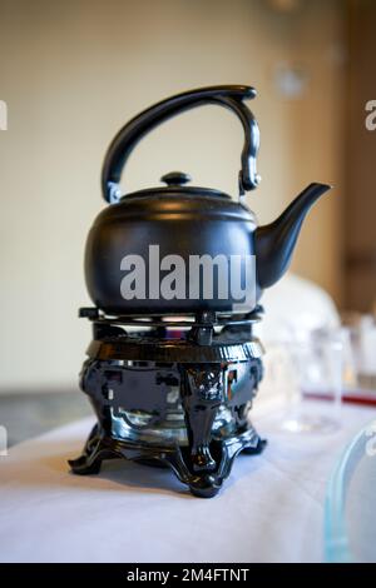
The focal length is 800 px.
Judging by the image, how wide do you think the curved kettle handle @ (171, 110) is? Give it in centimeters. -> 14.1 cm
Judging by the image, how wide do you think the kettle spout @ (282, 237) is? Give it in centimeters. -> 3.6 cm
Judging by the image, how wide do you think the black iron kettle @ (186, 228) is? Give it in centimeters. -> 20.0 cm
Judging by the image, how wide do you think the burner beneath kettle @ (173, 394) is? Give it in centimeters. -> 14.7 cm
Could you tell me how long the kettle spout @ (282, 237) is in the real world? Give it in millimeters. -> 103 mm
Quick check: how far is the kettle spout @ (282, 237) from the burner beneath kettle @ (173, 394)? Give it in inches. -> 6.7 in
